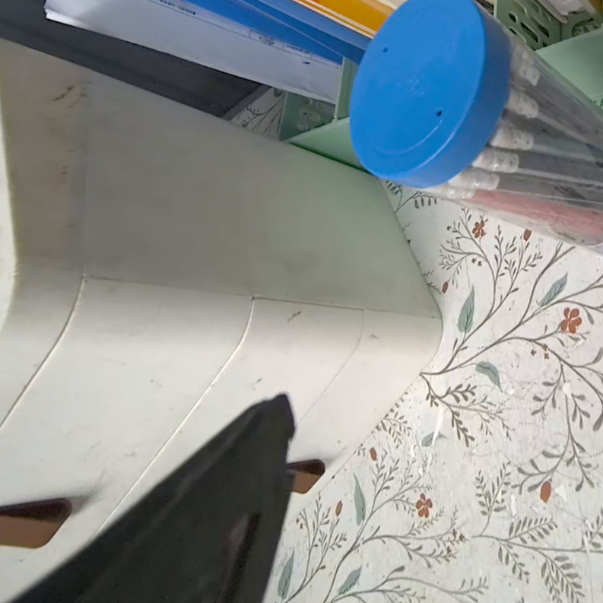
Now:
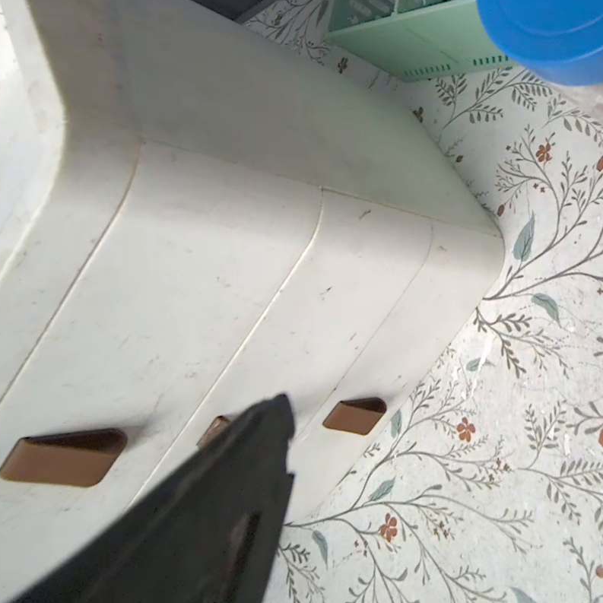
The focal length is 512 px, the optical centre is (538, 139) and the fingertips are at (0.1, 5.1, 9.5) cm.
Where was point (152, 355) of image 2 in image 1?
[94, 442]
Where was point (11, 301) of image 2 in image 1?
out of view
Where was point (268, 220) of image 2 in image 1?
[197, 333]
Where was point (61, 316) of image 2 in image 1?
[10, 420]
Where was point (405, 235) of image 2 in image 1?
[335, 329]
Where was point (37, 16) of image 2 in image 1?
[10, 159]
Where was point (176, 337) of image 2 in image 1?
[114, 427]
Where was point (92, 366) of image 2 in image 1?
[39, 454]
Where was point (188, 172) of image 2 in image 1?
[124, 301]
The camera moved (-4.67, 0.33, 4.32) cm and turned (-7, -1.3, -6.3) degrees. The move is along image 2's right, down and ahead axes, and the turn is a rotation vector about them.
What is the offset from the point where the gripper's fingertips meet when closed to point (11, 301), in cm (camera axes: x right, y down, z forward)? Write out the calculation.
Same point in image 1: out of view, so can't triangulate
Estimated depth ≈ 17.0 cm
Right of the camera ≈ -17.6 cm
Down from the camera ≈ 5.1 cm
Offset = (right, down, depth) - fingertips = (-17.6, 5.1, 17.0) - (0.1, 5.1, 9.5) = (-17.7, 0.0, 7.5) cm
Between the fingers? no
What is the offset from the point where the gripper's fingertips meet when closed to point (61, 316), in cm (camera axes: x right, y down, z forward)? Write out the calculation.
Same point in image 1: (10, 420)
Lens distortion: small, but non-square pixels can throw off triangulation
Estimated depth ≈ 18.2 cm
Right of the camera ≈ -17.0 cm
Down from the camera ≈ 5.9 cm
Offset = (right, down, depth) - fingertips = (-17.0, 5.9, 18.2) - (0.1, 5.1, 9.5) = (-17.1, 0.8, 8.7) cm
Between the fingers? no
